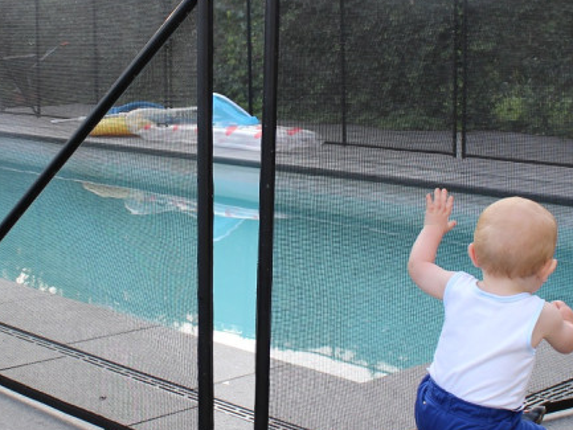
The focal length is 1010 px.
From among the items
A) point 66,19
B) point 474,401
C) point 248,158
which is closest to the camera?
point 474,401

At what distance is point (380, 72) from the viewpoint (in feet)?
11.6

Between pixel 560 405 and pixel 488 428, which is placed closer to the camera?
pixel 488 428

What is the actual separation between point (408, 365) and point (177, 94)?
1.46m

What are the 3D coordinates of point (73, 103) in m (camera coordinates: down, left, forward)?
(-0.42, 0.81, 3.77)

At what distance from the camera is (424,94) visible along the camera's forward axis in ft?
11.9

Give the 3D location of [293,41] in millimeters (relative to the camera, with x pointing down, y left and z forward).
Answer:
(-560, -21, 3233)

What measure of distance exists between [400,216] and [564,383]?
40.3 inches

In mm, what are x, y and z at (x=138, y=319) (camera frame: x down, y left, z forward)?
(380, 543, 3695)

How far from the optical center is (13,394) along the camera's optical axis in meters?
4.11

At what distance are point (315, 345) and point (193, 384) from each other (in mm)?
451

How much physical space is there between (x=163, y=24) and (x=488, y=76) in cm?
129

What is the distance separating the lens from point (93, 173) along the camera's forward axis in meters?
3.76

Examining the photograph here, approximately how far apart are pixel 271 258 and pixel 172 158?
1.63 feet

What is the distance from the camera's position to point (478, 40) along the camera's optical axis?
3.84 metres

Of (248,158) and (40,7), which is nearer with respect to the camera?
(40,7)

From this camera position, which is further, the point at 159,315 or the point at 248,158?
the point at 248,158

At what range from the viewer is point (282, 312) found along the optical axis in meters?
3.48

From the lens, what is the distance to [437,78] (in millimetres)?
3672

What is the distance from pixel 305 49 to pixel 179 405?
4.30 ft

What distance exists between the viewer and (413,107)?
3.60 m

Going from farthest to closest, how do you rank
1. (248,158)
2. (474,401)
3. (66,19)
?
(248,158) → (66,19) → (474,401)

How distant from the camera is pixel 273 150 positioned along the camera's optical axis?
319 cm
